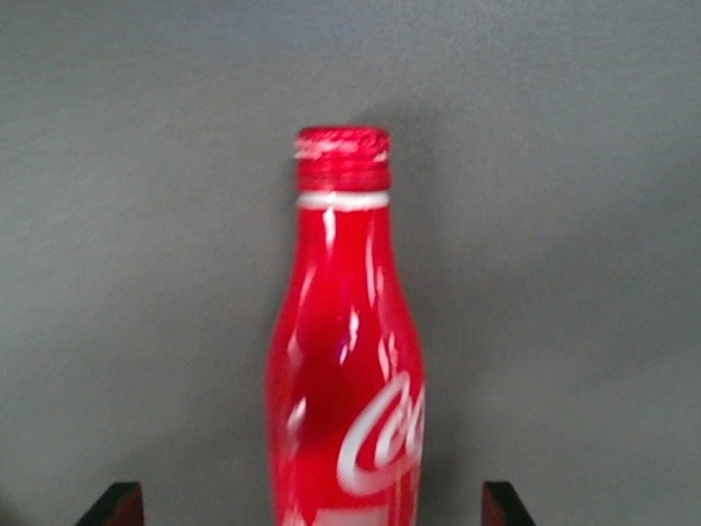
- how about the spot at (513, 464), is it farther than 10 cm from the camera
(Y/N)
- Y
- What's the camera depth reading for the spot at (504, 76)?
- 18.1 cm
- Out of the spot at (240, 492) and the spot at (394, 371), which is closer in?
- the spot at (394, 371)
